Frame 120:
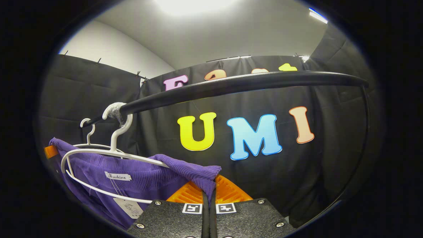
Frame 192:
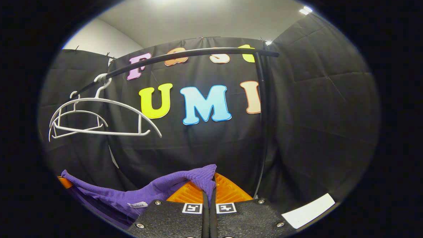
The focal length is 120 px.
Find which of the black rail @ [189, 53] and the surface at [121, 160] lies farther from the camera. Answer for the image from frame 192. the surface at [121, 160]
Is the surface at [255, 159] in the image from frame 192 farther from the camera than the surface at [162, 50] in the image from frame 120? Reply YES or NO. NO
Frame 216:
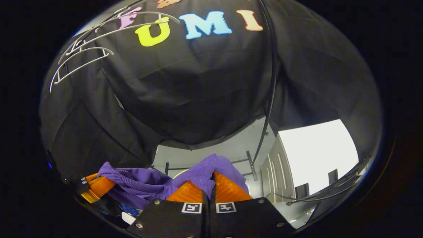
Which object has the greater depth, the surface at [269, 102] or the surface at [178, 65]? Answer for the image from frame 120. the surface at [178, 65]
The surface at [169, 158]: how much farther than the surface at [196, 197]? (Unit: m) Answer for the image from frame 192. approx. 0.73 meters
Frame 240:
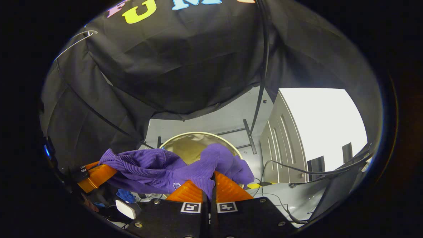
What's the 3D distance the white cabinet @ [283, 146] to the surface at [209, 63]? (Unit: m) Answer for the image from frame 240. approx. 0.71 meters
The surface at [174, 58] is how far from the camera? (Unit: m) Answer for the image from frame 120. approx. 2.21 meters
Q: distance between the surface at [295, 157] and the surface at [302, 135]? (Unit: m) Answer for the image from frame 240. approx. 0.08 meters
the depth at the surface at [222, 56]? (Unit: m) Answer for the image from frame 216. approx. 0.73 meters
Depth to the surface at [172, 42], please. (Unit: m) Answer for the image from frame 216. approx. 0.63 meters
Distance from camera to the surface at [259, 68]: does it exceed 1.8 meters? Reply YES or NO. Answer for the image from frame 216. NO
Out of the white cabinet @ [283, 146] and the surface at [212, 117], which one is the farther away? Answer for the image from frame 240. the surface at [212, 117]
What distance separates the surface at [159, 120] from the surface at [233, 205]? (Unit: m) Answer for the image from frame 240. approx. 1.06 meters
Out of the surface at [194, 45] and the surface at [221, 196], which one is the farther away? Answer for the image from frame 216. the surface at [194, 45]
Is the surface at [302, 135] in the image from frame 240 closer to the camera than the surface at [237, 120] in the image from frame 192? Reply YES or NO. YES
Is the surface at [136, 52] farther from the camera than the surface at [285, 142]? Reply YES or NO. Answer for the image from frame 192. YES
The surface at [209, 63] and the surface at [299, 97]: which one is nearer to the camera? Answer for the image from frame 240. the surface at [299, 97]
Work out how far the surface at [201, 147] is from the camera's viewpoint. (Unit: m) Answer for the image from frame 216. approx. 0.94 meters
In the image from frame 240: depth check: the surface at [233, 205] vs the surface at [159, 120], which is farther the surface at [159, 120]
